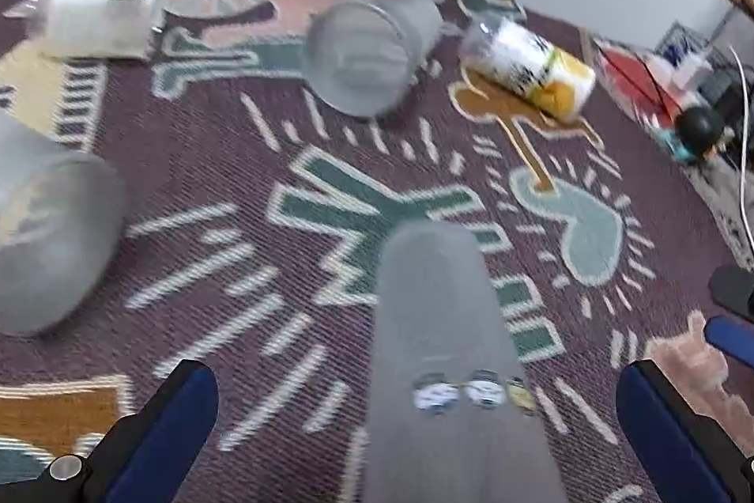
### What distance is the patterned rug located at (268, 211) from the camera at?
10.8 in, roughly.

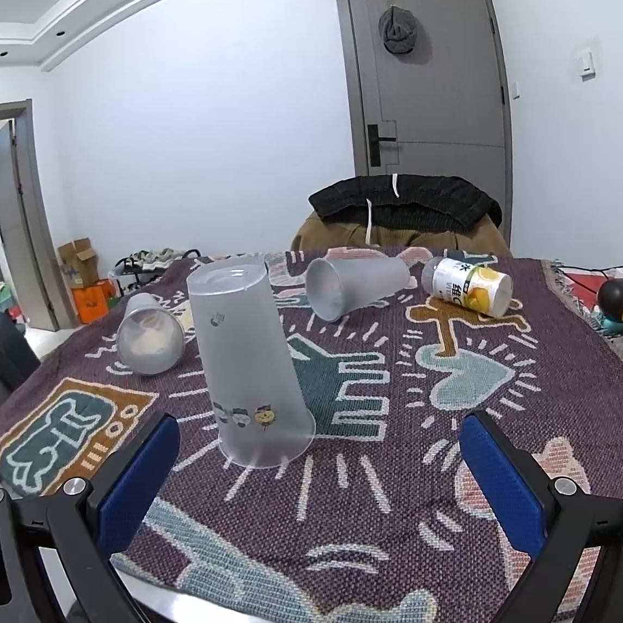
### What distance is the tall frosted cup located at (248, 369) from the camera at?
8.6 in, roughly.

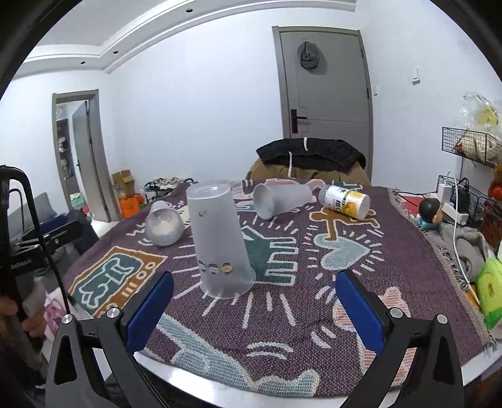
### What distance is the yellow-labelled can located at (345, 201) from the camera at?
16.6 in, roughly.

